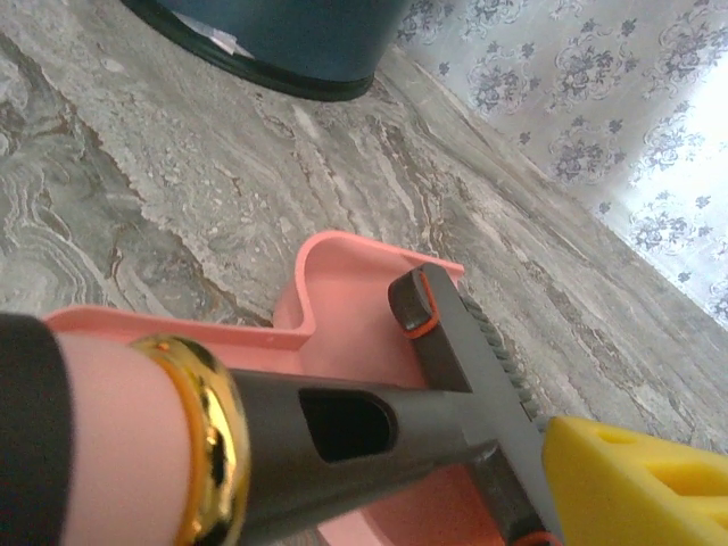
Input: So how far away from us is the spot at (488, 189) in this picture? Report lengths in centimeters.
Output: The spot at (488, 189) sits about 38.5 centimeters away.
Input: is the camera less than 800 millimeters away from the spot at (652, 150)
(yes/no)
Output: yes
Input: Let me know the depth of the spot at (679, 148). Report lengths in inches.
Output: Estimated at 17.0 inches.
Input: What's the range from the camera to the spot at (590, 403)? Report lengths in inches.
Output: Maybe 10.8 inches.
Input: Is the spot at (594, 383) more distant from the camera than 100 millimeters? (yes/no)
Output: yes
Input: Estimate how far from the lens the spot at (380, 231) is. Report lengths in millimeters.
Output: 267 millimeters.
